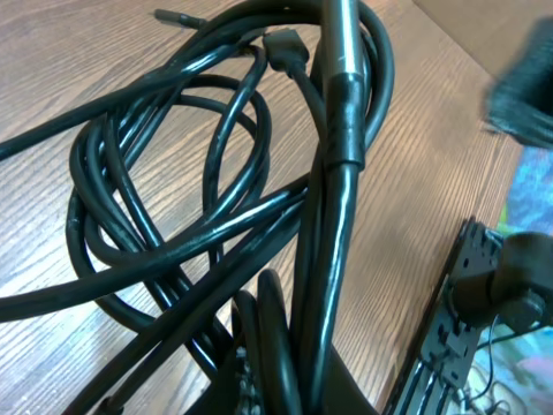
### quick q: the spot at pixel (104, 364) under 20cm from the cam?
No.

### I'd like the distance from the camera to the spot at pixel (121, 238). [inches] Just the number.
4.4

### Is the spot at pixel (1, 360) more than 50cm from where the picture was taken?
No.

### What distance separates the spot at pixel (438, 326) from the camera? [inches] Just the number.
17.3

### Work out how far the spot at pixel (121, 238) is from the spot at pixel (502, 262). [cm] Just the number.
38.6

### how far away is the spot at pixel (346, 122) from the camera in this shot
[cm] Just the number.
7.8

